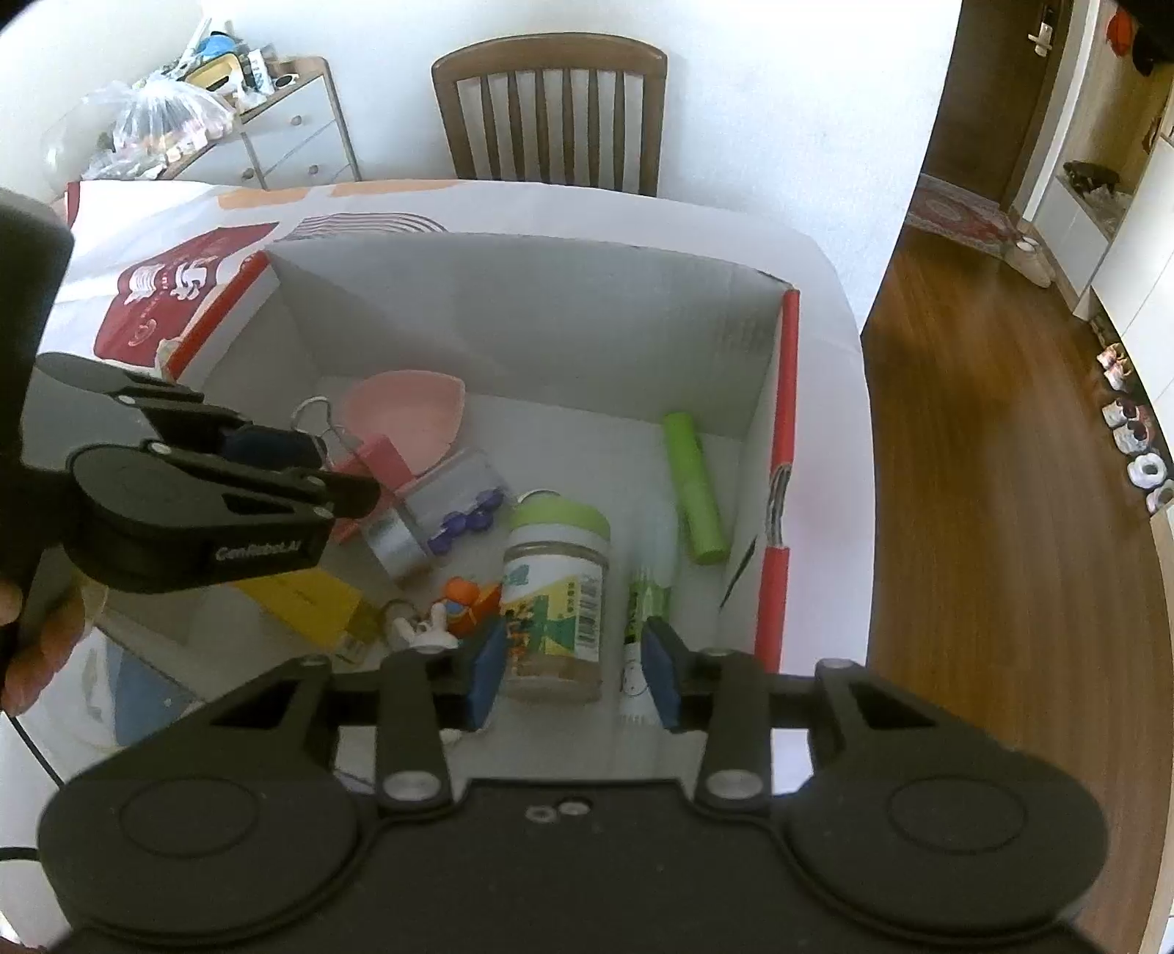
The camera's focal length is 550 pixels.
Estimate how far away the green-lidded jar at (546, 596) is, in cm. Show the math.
Real size ≈ 4.0 cm
Endpoints: (502, 593), (603, 600)
Size in the image = √((603 − 502)² + (600 − 593)²) = 101 px
Distance from the camera = focal length × real size ÷ size in the image = 550 × 4.0 ÷ 101 = 21.8 cm
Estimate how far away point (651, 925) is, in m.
0.04
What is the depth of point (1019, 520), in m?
1.05
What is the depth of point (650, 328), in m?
0.24
